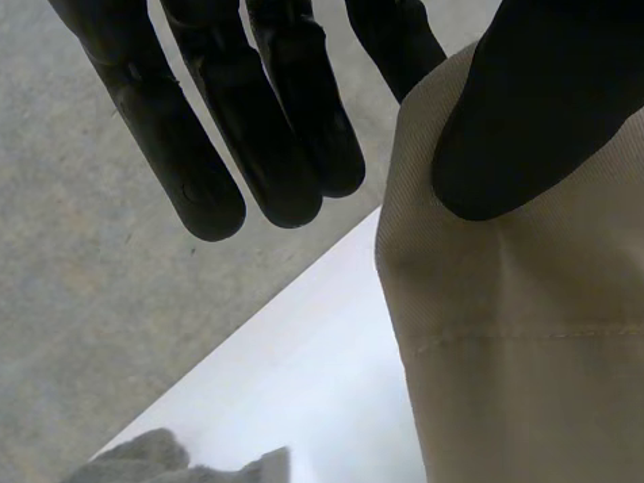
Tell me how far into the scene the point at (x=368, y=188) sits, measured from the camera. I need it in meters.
0.640 m
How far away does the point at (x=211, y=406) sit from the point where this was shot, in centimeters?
46.4 cm
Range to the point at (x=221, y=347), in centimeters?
59.7 cm
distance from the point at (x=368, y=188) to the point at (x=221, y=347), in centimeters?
25.0 cm
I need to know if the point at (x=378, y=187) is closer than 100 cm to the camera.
yep
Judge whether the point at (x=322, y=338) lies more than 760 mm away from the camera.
nope
